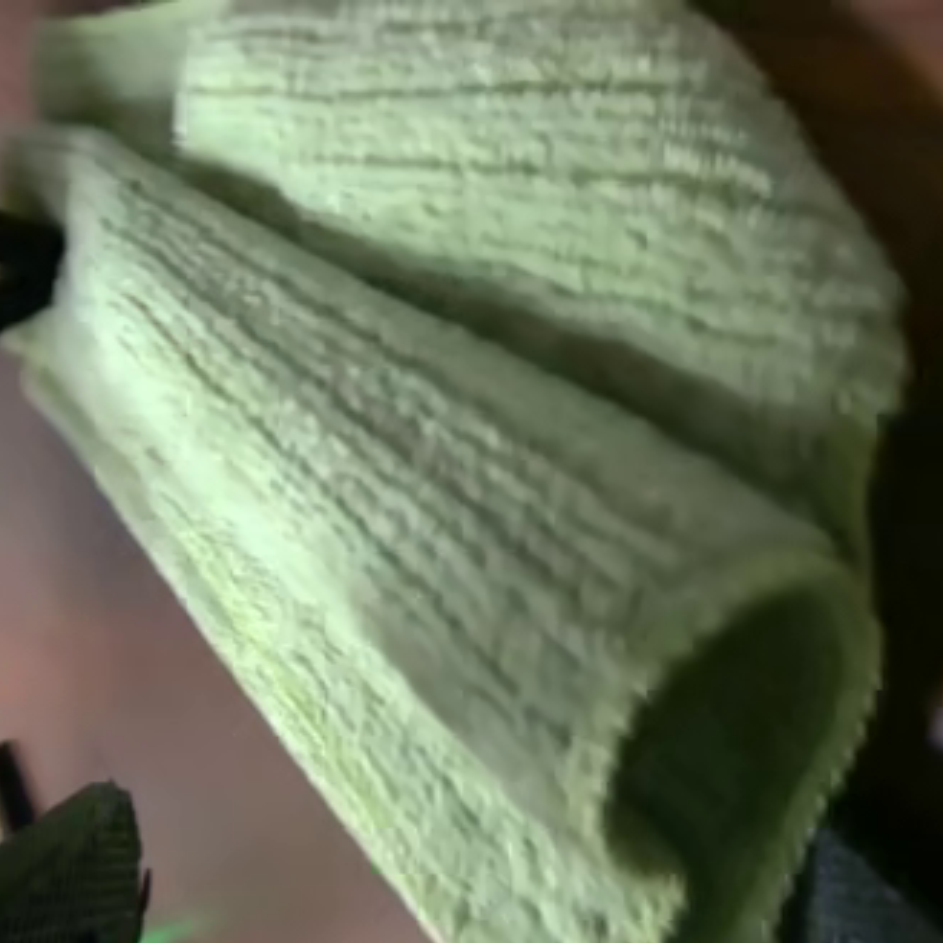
Q1. What's the approach distance from the fingertips to the cloth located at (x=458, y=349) in cm? Just the number.
A1. 2.7

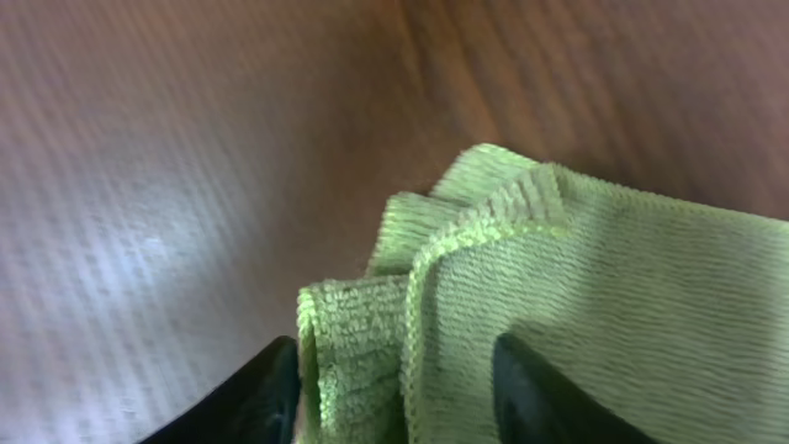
Q2. What's the approach distance from the fingertips to the cloth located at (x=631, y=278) in cm? Just the number.
A2. 3.9

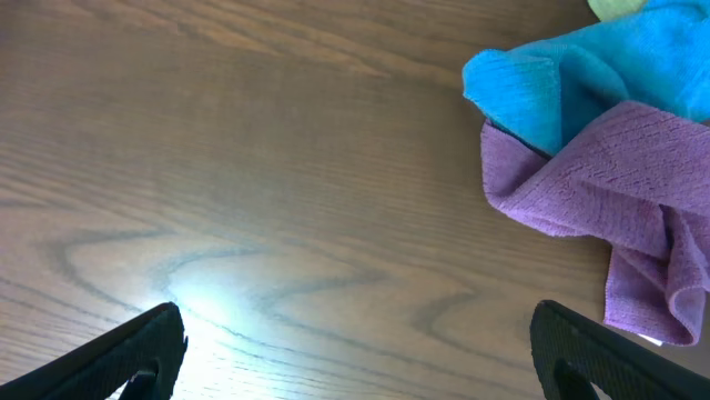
Q3. What's the approach distance from the fingertips to the cloth located at (x=540, y=87) in cm? Just the number.
A3. 22.1

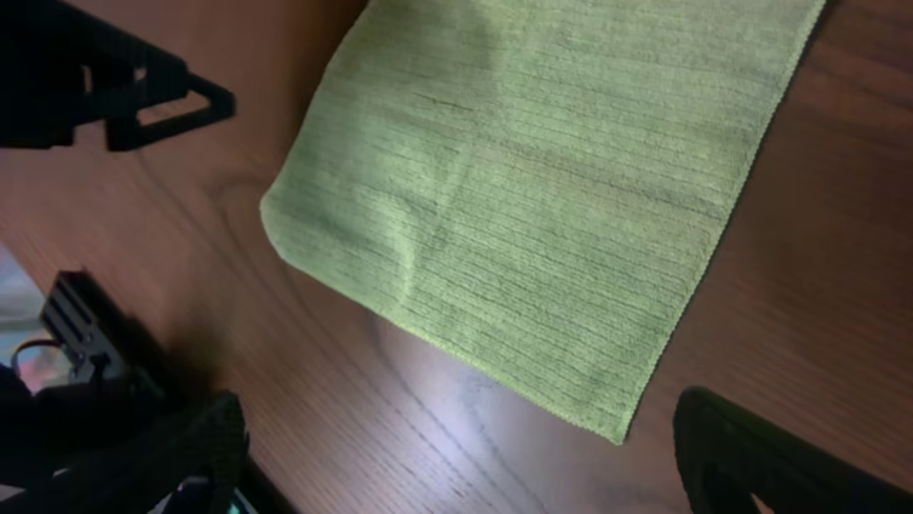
Q4. What's the approach distance from the fingertips to the cloth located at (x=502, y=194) in cm? Just the number.
A4. 21.4

